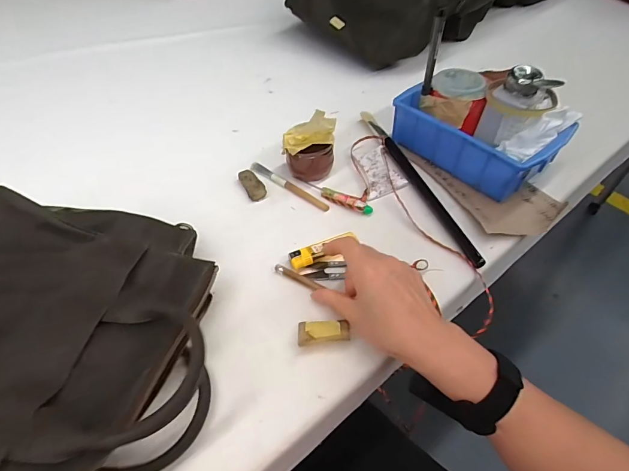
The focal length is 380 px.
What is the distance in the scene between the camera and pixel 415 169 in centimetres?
50.1

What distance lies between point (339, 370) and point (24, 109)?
60.7cm

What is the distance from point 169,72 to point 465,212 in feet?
1.904

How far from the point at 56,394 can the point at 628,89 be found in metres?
0.939

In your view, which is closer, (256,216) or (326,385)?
(326,385)

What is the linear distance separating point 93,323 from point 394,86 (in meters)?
0.560

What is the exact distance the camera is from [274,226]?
0.456m

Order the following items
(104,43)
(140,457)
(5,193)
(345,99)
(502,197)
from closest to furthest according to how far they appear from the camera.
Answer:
(140,457)
(5,193)
(502,197)
(345,99)
(104,43)

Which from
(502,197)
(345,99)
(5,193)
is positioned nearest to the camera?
(5,193)

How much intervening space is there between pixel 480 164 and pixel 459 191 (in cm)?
4.0

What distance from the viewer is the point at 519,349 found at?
5.346ft

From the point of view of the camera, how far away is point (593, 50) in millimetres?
782

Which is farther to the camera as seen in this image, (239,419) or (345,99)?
(345,99)

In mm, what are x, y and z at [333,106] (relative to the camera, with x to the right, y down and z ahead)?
(32, -205, 623)

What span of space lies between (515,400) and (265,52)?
2.298 feet

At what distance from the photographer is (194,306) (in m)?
0.324

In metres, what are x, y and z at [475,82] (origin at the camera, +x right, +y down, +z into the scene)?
(0.221, -0.209, 0.530)

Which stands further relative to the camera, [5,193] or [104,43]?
[104,43]

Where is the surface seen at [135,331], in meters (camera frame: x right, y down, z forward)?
(-0.144, 0.078, 0.308)

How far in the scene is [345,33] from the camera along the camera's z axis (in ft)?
2.279

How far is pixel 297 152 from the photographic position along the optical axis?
1.528 feet

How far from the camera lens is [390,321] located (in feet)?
1.016

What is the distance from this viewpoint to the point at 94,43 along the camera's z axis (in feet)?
2.602
